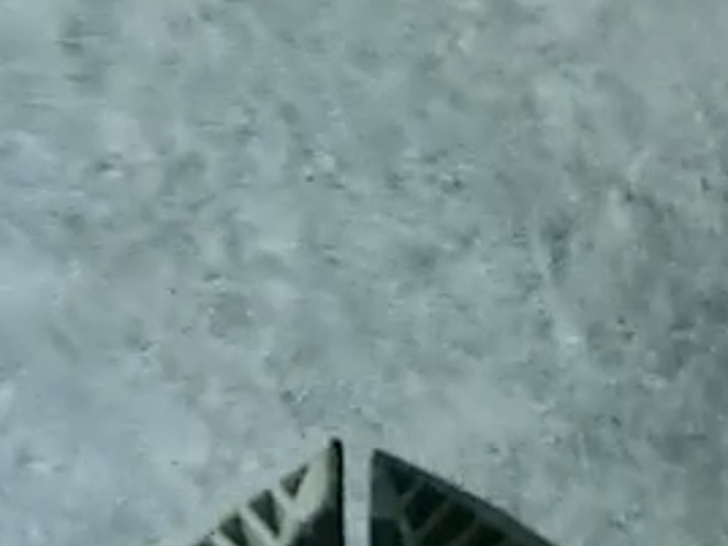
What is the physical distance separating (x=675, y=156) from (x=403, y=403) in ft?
0.176

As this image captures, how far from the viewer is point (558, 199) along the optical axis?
0.175 m

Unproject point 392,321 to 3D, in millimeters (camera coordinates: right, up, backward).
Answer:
(4, -7, -183)

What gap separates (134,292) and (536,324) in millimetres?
64

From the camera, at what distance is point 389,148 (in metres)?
0.184

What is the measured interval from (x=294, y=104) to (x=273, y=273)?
0.026 meters

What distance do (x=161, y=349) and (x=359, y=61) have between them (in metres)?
0.054

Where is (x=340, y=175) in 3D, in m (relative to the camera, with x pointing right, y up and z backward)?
(-0.003, 0.015, -0.186)

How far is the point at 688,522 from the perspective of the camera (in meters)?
0.168

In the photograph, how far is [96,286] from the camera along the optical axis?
19.7 centimetres

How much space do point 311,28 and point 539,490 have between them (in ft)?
0.254

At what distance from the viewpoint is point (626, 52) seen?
0.173 m

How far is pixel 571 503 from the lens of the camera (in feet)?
0.569

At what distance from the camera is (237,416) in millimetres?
190

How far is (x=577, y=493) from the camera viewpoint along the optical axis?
6.83 inches

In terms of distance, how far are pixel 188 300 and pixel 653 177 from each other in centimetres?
7.3

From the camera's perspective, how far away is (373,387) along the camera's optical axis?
0.601ft

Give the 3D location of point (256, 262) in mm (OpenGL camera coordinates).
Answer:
(-16, 2, -190)
